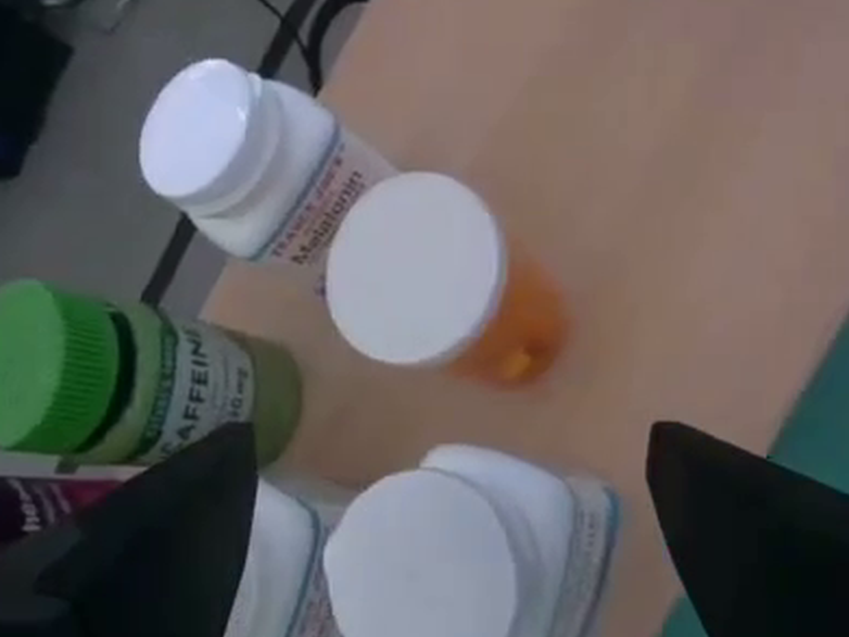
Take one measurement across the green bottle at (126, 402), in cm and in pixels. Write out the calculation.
True span ~ 4.3 cm
Opposite edges: (115, 462), (146, 306)
Span in the image = sqrt((146 - 115)**2 + (462 - 306)**2) = 159 px
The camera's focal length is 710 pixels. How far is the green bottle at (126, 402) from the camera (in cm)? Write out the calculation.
Distance from the camera = focal length * true span / span in the image = 710 * 4.3 / 159 = 19.2 cm
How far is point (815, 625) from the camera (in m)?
0.070
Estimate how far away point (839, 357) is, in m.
0.295
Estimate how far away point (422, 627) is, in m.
0.131
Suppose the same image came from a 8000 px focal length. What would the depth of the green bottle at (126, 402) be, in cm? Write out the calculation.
Distance from the camera = focal length * true span / span in the image = 8000 * 4.3 / 159 = 216.4 cm
